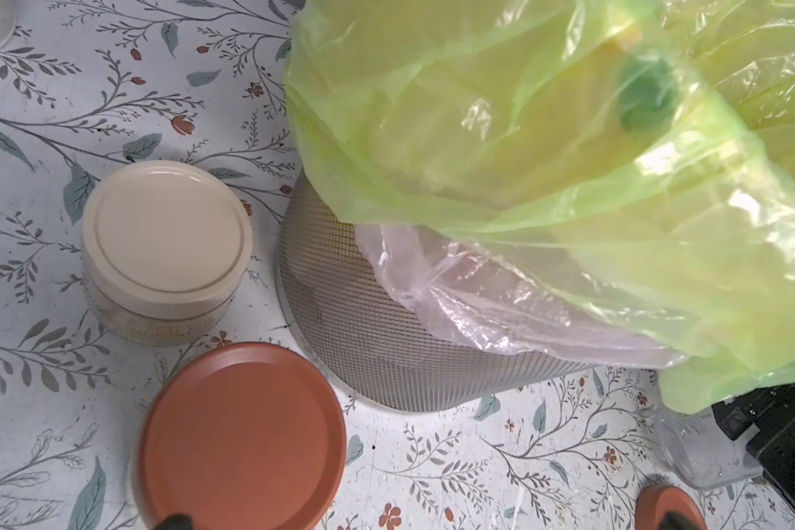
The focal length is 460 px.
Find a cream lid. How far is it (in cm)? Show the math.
Location: (167, 230)
Edge pixels: (167, 161), (167, 319)
Size in the image = 319 - 161 = 158 px
Physical size ~ 8.1 cm
Distance = focal length * physical size / size in the image = 460 * 8.1 / 158 = 23.6 cm
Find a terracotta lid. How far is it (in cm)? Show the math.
Location: (240, 459)
Edge pixels: (164, 389), (322, 515)
Size in the image = sqrt((322 - 164)**2 + (515 - 389)**2) = 202 px
Physical size ~ 7.8 cm
Distance = focal length * physical size / size in the image = 460 * 7.8 / 202 = 17.8 cm
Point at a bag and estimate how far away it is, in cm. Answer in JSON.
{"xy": [576, 86], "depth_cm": 10.8}
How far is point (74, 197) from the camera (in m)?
0.290
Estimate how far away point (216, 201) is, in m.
0.260
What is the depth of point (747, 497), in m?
0.541
